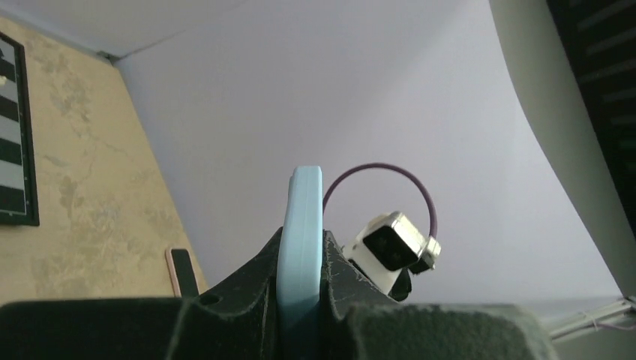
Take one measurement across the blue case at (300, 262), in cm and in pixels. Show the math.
True size ≈ 1.3 cm
Opposite edges: (277, 262), (321, 263)
Size in pixels = √((321 - 277)² + (263 - 262)²) = 44 px
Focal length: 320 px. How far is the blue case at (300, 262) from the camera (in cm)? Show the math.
Distance = focal length · true size / size in pixels = 320 · 1.3 / 44 = 9.5 cm
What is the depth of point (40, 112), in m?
0.527
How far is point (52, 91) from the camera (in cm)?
57.0
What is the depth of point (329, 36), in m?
0.797
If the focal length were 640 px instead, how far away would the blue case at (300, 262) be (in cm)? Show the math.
Distance = focal length · true size / size in pixels = 640 · 1.3 / 44 = 18.9 cm
